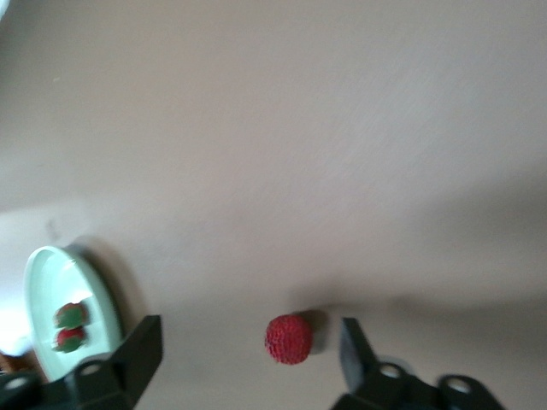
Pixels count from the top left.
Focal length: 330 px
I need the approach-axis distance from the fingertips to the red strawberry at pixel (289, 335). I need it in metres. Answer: 0.050 meters
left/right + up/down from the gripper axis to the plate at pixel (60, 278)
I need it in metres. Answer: left 0.269 meters; down 0.065 meters
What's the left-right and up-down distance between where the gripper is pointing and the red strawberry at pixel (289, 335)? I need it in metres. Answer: right 0.020 meters; down 0.031 meters
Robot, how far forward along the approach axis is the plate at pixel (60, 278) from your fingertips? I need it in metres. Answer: 0.262 meters
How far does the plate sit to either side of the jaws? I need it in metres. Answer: left 0.269 meters
